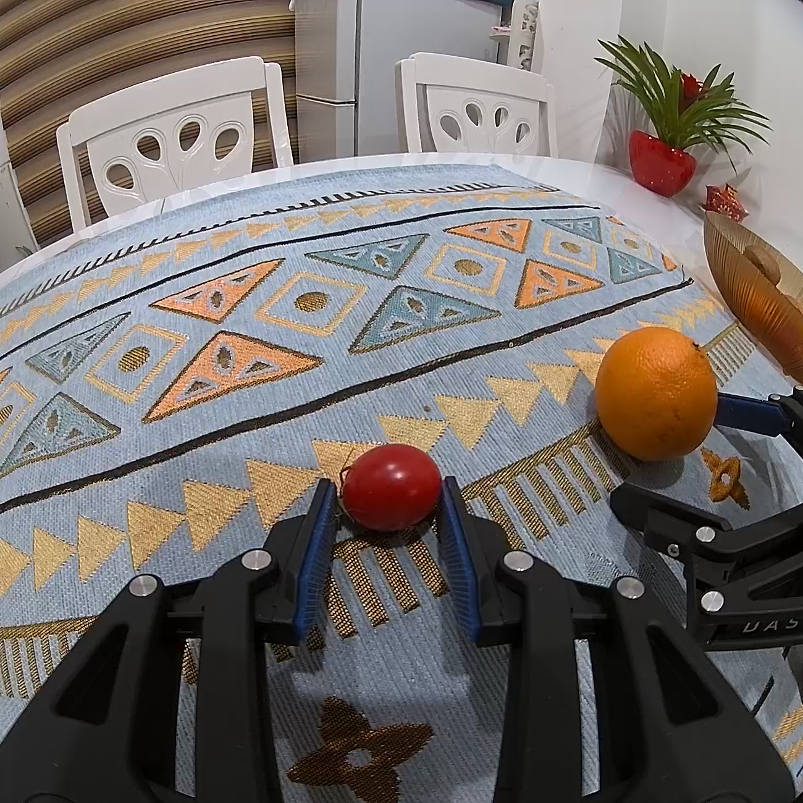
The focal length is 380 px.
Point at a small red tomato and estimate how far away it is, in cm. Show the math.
Position in the image: (393, 483)
Opposite edges: (343, 487), (440, 487)
Apparent size = 440 - 343 = 97 px
Physical size ≈ 2.9 cm
Distance from the camera = focal length × physical size / apparent size = 380 × 2.9 / 97 = 11.4 cm
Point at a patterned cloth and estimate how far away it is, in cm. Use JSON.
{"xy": [156, 394], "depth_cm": 15.4}
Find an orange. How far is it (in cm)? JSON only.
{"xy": [654, 386], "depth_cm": 11.7}
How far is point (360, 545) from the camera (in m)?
0.118
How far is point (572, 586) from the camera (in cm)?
7.0
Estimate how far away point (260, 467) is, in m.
0.136
